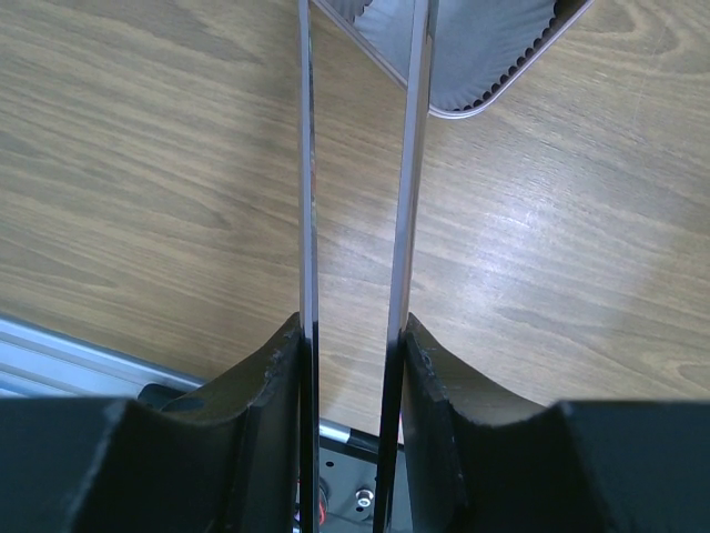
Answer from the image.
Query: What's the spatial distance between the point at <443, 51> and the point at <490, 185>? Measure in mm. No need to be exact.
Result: 75
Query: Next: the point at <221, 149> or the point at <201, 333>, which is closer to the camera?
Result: point at <221, 149>
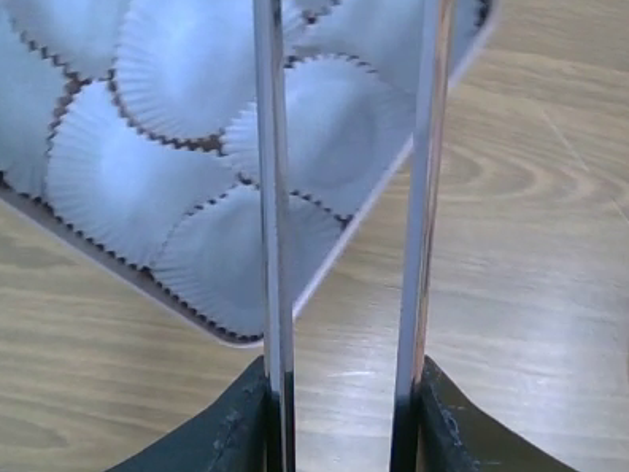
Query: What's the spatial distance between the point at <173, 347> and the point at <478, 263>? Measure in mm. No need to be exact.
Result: 158
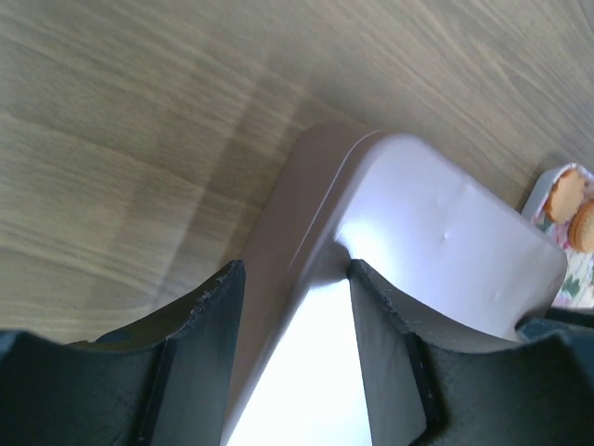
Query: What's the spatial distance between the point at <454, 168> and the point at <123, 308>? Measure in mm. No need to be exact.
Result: 175
